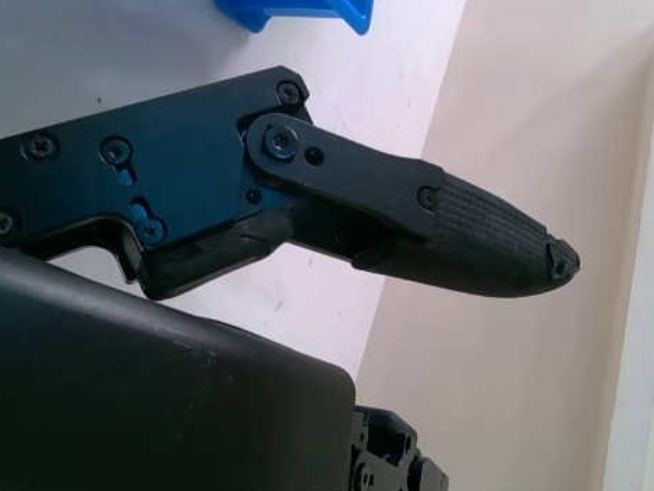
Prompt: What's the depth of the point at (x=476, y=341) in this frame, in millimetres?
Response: About 653 mm.

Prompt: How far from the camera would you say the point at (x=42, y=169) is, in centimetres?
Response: Estimated at 7.4 cm.

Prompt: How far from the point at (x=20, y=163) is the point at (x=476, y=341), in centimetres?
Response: roughly 63.1 cm

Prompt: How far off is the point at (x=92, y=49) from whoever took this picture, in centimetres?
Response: I'd say 22.4 cm.

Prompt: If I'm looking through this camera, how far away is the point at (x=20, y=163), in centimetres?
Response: The point at (x=20, y=163) sits about 7.4 cm away.

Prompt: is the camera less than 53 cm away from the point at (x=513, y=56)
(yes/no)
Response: no

